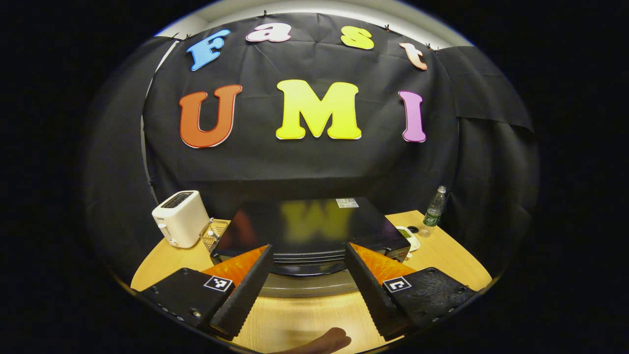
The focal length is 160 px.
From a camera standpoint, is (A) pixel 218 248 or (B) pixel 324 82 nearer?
(A) pixel 218 248

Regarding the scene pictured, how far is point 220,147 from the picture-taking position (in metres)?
0.502

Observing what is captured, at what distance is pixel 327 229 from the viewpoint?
0.255 m

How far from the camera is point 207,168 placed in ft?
1.672

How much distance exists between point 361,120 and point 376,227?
1.576ft

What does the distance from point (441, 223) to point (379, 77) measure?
1039mm

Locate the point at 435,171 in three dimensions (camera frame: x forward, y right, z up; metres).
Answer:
(0.643, 0.648, 0.052)

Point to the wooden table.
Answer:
(452, 256)

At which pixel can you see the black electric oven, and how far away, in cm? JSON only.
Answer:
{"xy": [310, 231], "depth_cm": 24.8}

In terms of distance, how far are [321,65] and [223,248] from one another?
2.422 ft

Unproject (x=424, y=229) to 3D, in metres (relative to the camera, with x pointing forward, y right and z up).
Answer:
(0.418, 0.392, -0.197)

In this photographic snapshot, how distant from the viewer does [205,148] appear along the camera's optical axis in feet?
1.610

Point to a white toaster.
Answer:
[179,217]

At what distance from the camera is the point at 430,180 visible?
2.160 feet

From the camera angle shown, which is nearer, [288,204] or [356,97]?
[288,204]

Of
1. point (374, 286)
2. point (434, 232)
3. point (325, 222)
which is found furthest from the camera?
point (434, 232)

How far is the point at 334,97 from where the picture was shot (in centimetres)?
51.9

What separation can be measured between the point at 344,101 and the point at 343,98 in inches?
0.60

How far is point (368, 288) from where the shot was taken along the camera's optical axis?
7.4cm

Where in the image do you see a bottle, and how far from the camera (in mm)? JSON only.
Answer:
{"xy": [433, 212], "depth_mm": 385}

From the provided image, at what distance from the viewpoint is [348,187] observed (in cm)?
60.1
